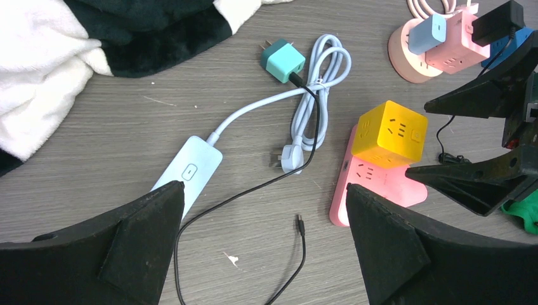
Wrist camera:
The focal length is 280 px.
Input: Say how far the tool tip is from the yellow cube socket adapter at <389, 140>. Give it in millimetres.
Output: 210 mm
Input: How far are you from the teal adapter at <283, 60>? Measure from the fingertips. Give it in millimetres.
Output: 240 mm
